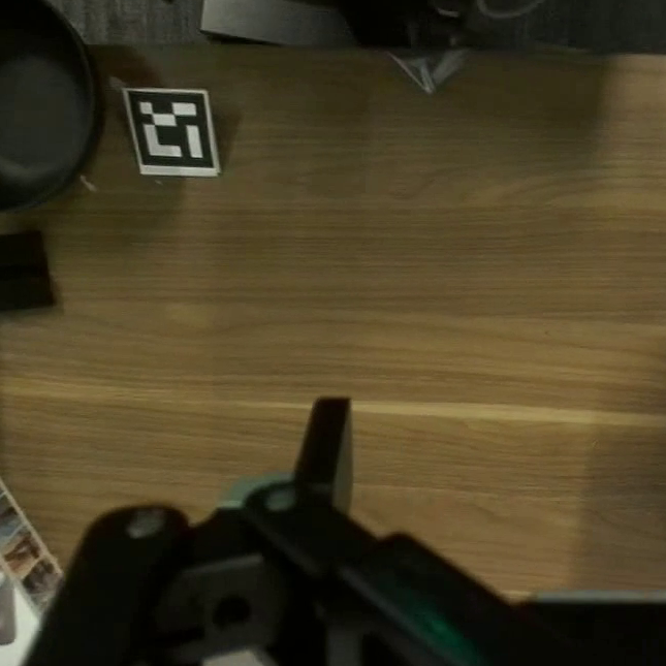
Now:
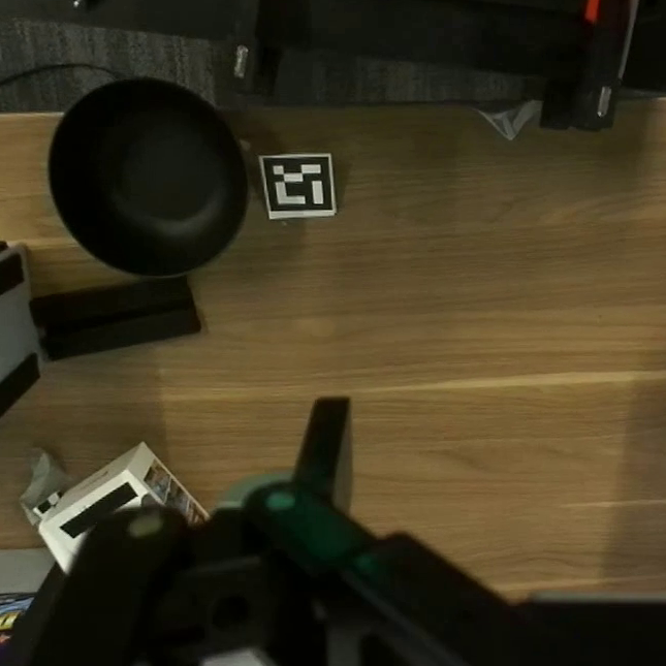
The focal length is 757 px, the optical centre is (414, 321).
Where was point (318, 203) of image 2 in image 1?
[196, 158]
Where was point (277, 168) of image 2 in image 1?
[144, 106]
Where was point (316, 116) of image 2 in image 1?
[204, 54]
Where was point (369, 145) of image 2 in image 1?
[263, 92]
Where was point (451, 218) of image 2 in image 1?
[359, 189]
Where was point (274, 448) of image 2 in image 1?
[131, 469]
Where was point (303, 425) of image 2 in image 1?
[167, 443]
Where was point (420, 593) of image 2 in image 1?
on the gripper
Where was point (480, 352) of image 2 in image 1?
[391, 366]
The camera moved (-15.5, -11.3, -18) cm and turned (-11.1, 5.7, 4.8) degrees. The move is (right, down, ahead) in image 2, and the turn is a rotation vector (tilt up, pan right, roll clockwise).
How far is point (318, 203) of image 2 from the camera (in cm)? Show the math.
Match in image 1: (196, 158)
Lens distortion: small
With the camera's turn undone = (196, 158) rotated by (11.1, -5.7, -4.8) degrees = (74, 11)
Parallax in x = 74 − 318 = -244 px
Pixels from centre = 74 − 414 = -340 px
Depth = (focal length × move right − pixels from centre × move ahead) ÷ parallax = (757 × (-15.5) − (-340) × (-18)) ÷ (-244) = (-11733.5 − 6120) ÷ (-244) = -17853.5 ÷ (-244) = 73.2 cm
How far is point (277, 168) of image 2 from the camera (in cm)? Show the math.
Match in image 1: (144, 106)
Lens distortion: small
With the camera's turn undone = (144, 106) rotated by (11.1, -5.7, -4.8) degrees = (4, -48)
Parallax in x = 4 − 277 = -273 px
Pixels from centre = 4 − 414 = -410 px
Depth = (focal length × move right − pixels from centre × move ahead) ÷ parallax = (757 × (-15.5) − (-410) × (-18)) ÷ (-273) = (-11733.5 − 7380) ÷ (-273) = -19113.5 ÷ (-273) = 70.0 cm
